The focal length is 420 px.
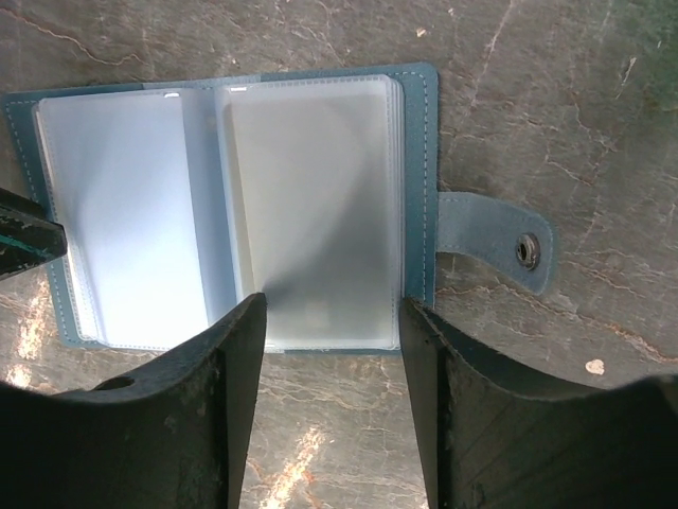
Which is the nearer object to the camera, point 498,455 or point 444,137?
point 498,455

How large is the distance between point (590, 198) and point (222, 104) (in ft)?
0.422

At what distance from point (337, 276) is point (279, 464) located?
0.098 m

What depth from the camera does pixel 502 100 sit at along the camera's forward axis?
0.444 ft

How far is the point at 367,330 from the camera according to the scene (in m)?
0.158

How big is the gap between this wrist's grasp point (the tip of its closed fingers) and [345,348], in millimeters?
23

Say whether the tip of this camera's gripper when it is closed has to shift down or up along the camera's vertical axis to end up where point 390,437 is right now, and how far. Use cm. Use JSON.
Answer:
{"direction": "down", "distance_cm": 5.9}

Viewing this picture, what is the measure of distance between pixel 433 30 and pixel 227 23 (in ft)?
0.227

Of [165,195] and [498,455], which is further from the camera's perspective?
[165,195]

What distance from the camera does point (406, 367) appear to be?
0.135m

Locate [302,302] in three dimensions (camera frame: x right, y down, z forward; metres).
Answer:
(-0.013, 0.018, 0.157)

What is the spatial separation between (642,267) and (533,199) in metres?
0.046

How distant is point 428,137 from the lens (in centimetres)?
14.0

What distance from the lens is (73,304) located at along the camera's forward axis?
0.173 metres

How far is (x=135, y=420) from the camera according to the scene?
5.3 centimetres

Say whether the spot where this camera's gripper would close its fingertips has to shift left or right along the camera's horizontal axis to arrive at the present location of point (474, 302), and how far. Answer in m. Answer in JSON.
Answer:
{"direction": "right", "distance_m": 0.053}

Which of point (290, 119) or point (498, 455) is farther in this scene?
point (290, 119)

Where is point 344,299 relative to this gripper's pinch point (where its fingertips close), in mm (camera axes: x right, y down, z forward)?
(5, -1, 5)

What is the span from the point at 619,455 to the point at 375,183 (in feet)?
0.369

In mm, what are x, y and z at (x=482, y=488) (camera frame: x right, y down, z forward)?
(25, 40, 72)

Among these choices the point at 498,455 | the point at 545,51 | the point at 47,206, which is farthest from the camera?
the point at 47,206

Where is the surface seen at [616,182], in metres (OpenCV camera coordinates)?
(0.093, -0.024, 0.137)

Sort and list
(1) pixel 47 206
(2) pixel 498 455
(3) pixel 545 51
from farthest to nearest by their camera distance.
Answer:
(1) pixel 47 206 → (3) pixel 545 51 → (2) pixel 498 455

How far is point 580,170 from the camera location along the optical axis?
13.8cm

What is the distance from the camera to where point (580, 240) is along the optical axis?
14.4 cm

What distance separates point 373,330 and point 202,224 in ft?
0.245

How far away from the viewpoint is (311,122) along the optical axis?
5.41 inches
